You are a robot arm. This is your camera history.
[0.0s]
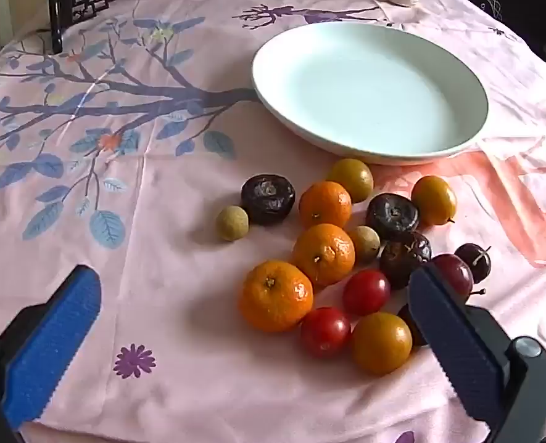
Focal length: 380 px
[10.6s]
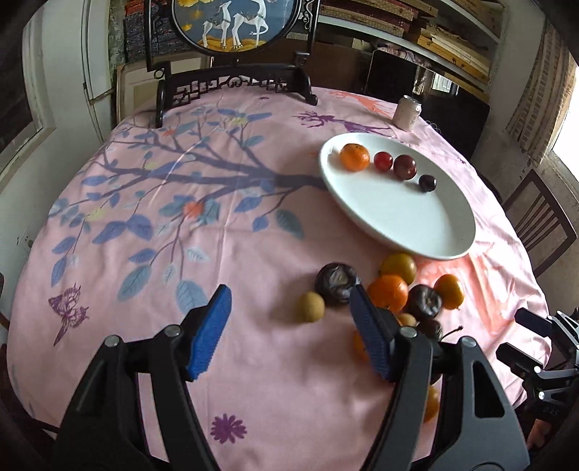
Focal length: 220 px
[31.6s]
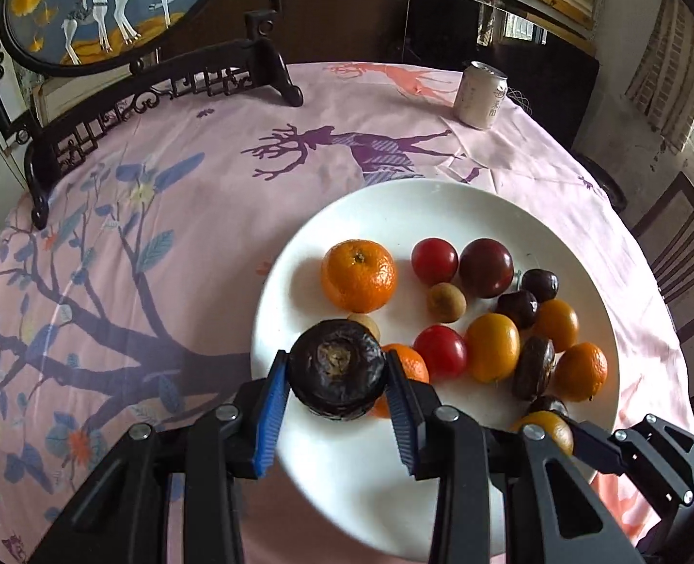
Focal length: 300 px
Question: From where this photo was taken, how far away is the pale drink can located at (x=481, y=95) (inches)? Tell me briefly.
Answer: Maybe 12.1 inches.

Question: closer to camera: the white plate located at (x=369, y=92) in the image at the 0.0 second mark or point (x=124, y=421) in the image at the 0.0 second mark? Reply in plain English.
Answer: Looks like point (x=124, y=421) in the image at the 0.0 second mark.

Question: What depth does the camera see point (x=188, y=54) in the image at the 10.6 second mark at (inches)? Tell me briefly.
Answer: Looks like 32.9 inches.

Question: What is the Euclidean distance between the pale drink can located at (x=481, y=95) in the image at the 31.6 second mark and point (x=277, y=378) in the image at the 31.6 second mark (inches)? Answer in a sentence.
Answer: It's about 15.9 inches.

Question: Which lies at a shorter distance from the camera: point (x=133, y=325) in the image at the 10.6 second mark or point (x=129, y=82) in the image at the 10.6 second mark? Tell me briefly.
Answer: Point (x=133, y=325) in the image at the 10.6 second mark.

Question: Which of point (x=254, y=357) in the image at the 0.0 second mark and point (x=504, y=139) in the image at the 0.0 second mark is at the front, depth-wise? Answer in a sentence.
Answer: It looks like point (x=254, y=357) in the image at the 0.0 second mark is nearer.

